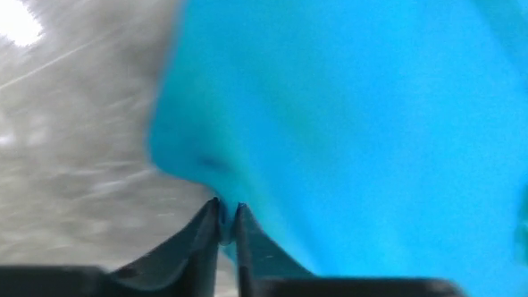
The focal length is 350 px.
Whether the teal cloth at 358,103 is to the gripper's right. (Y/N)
Y

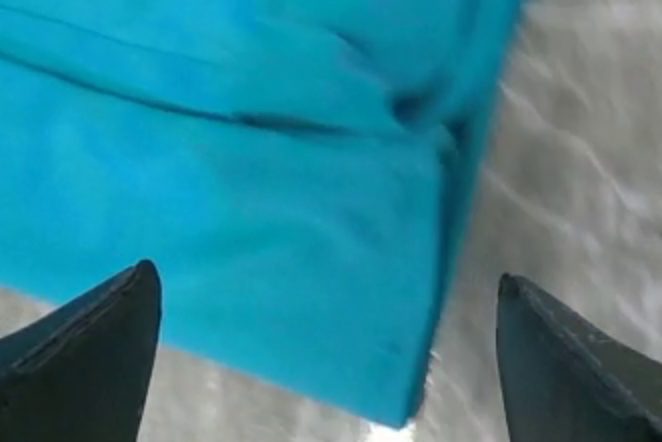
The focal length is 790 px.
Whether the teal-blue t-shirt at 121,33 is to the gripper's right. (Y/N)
N

